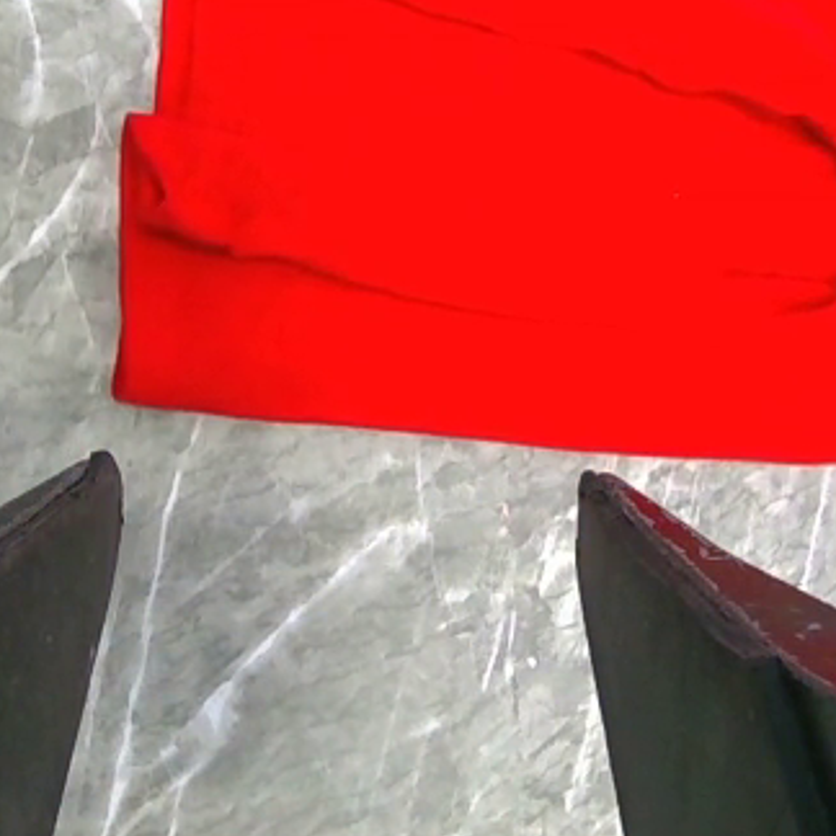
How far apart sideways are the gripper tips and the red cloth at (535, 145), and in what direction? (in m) right: 0.058
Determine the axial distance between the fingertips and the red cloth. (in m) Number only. 0.219
